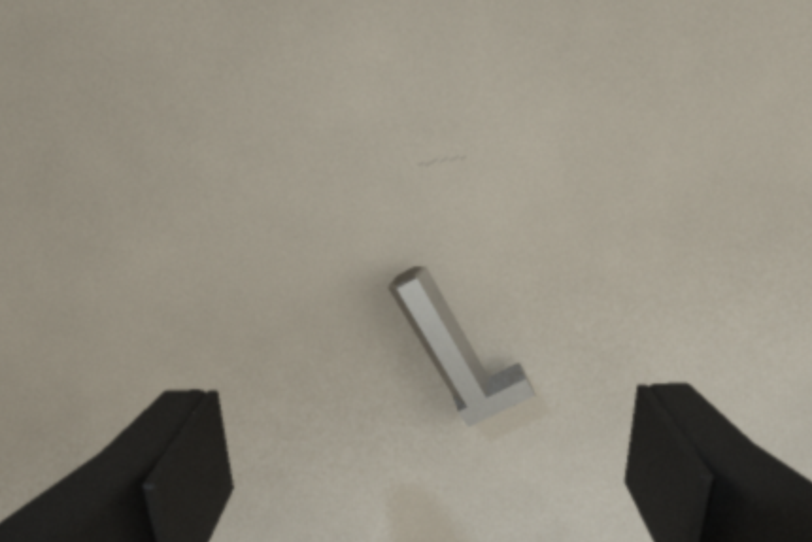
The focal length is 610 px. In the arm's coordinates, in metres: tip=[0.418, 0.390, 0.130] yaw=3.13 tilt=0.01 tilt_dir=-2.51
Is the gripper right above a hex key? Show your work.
Hex key: pixel (456, 350)
Spot straight below the gripper: (426, 344)
Offset right in the picture ~ 0.007 m
Offset up in the picture ~ -0.001 m
Picture right, in the arm's axes = (cos(yaw), sin(yaw)) = (cos(3.13), sin(3.13)) = (-1.000, 0.012)
Picture up, in the arm's axes = (-sin(yaw), cos(yaw)) = (-0.012, -1.000)
Move = offset right * picture right + offset up * picture up = 0.007 * (-1.000, 0.012) + (-0.001) * (-0.012, -1.000) = (-0.007, 0.001) m
New position = tip + move = (0.418, 0.390) + (-0.007, 0.001) = (0.411, 0.391) m
Length of the move = sqrt((-0.007)**2 + 0.001**2) = 0.007 m
Lined up (within 0.02 m)? 0.007 < 0.02, so yes
